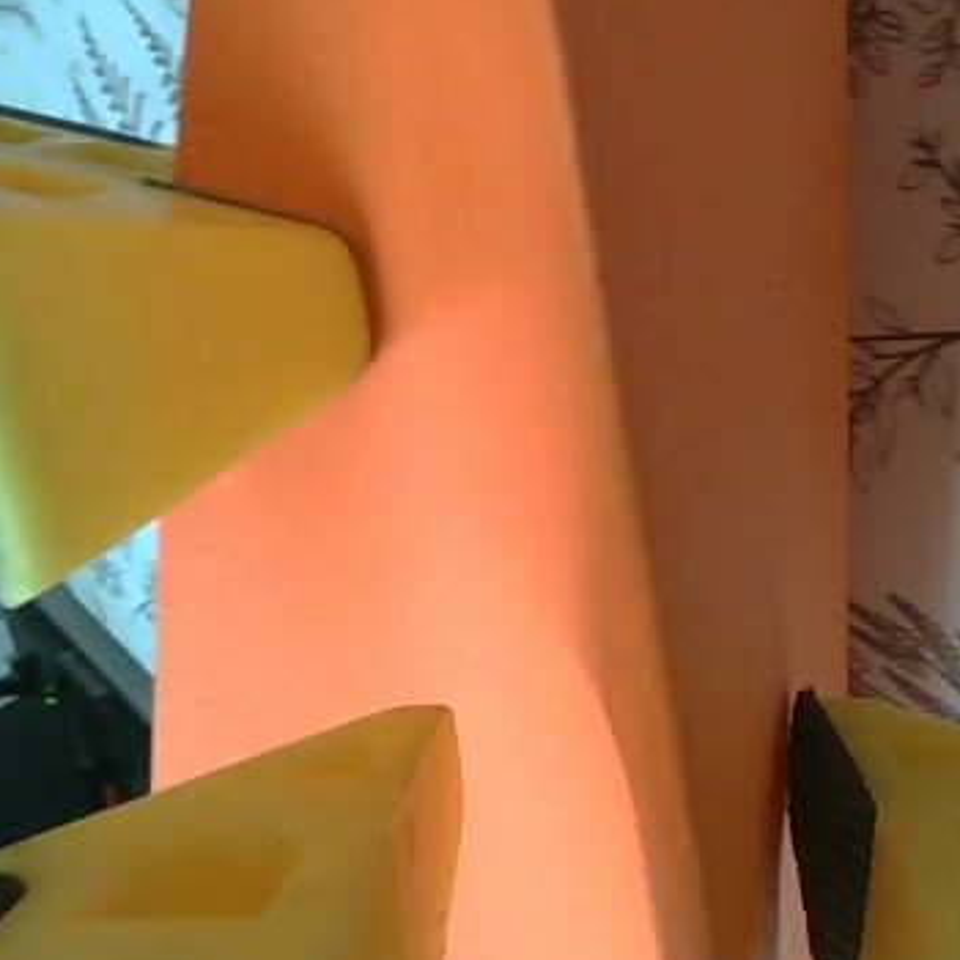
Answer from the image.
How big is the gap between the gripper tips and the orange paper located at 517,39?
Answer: 61 millimetres
